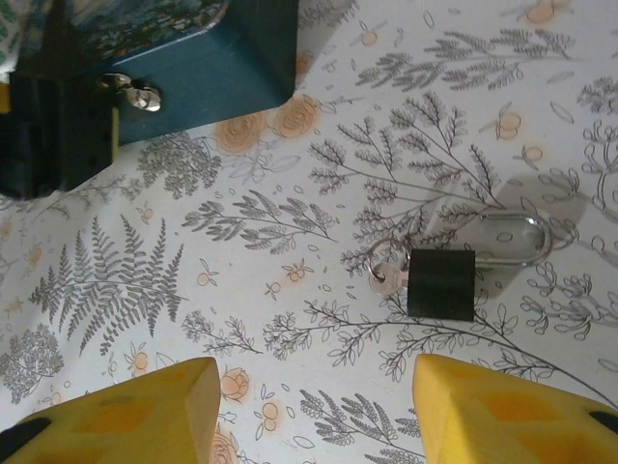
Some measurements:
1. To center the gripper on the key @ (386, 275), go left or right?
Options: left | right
right
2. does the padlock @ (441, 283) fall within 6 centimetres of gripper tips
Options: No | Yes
No
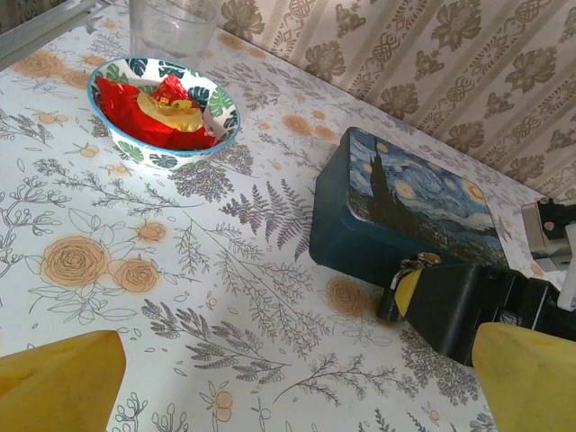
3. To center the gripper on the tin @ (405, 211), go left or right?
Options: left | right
right
